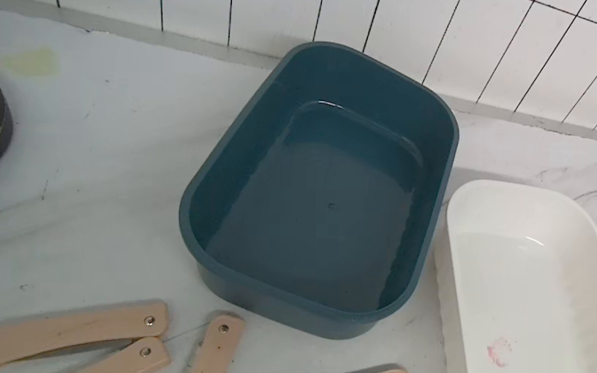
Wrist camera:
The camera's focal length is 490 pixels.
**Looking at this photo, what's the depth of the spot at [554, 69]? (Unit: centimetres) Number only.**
54.9

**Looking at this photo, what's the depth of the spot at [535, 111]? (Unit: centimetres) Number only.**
60.3

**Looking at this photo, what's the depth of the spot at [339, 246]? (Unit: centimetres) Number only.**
43.0

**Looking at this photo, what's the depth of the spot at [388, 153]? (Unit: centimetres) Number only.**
49.3

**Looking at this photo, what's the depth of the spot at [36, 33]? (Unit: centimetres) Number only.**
50.4

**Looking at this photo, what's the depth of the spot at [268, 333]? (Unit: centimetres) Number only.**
38.4

